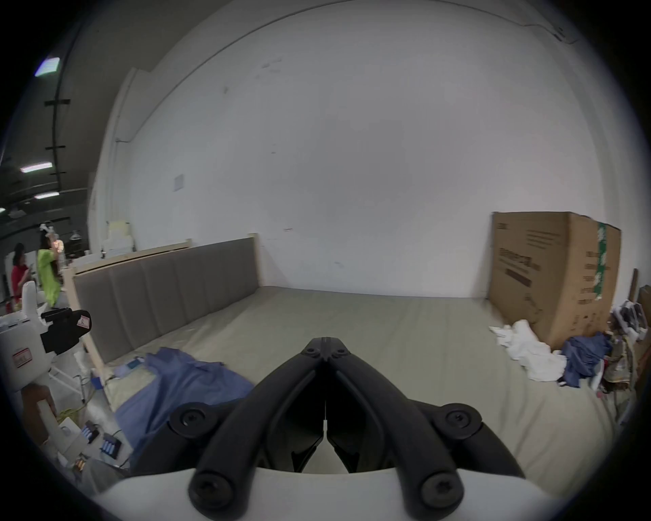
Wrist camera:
Query: Tell me the distance from the viewpoint to the spot at pixel (171, 238). [cm]
Result: 178.0 cm
Query: what depth is the spot at pixel (379, 299) at
[cm]
Result: 101.0 cm
Query: Report the depth value at the spot at pixel (452, 276). [cm]
Result: 94.4 cm
Query: what is distance of the spot at pixel (438, 324) to the camera
[cm]
Result: 69.5 cm
Query: Guess how far the spot at pixel (288, 184) is from the lens. [cm]
Result: 117.2 cm
Query: How far away from the viewer does the spot at pixel (177, 227) sit? [cm]
Result: 168.5 cm
Query: How much distance separates the camera from the spot at pixel (234, 139)? [cm]
Result: 124.5 cm
